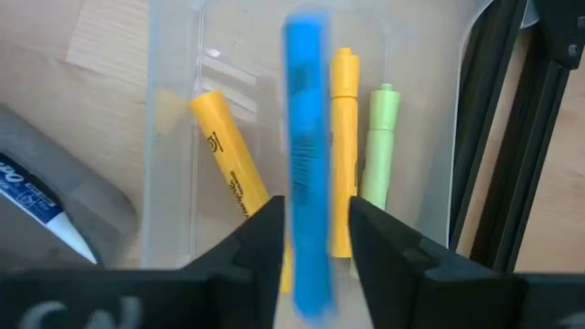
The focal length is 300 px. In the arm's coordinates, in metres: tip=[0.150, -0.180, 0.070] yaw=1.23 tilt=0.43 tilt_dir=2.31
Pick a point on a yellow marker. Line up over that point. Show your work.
Yellow marker: at (345, 60)
Where the gripper would land: (316, 213)
Gap right in the picture ≈ 0.032 m
Gap up in the picture ≈ 0.078 m
Picture right, in the arm's axes = (cos(yaw), sin(yaw)) = (cos(1.23), sin(1.23)) = (0.334, 0.942)
Picture up, in the arm's axes = (-sin(yaw), cos(yaw)) = (-0.942, 0.334)
Move = gap right × picture right + gap up × picture up = 0.032 × (0.334, 0.942) + 0.078 × (-0.942, 0.334) = (-0.063, 0.056) m
Goal = tip + move = (0.150, -0.180) + (-0.063, 0.056) = (0.087, -0.124) m
Distance to move = √((-0.063)² + 0.056²) = 0.084 m
Lined up before the move (within 0.02 m)? 0.084 ≥ 0.02, so no
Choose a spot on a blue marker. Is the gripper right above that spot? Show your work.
Blue marker: at (315, 133)
Where the gripper would land: (316, 213)
Gap right in the picture ≈ -0.001 m
Gap up in the picture ≈ 0.030 m
Picture right, in the arm's axes = (cos(yaw), sin(yaw)) = (cos(1.23), sin(1.23)) = (0.334, 0.942)
Picture up, in the arm's axes = (-sin(yaw), cos(yaw)) = (-0.942, 0.334)
Move = gap right × picture right + gap up × picture up = -0.001 × (0.334, 0.942) + 0.030 × (-0.942, 0.334) = (-0.029, 0.009) m
Goal = tip + move = (0.150, -0.180) + (-0.029, 0.009) = (0.121, -0.171) m
Distance to move = √((-0.029)² + 0.009²) = 0.030 m
Lined up (within 0.02 m)? 0.030 ≥ 0.02, so no
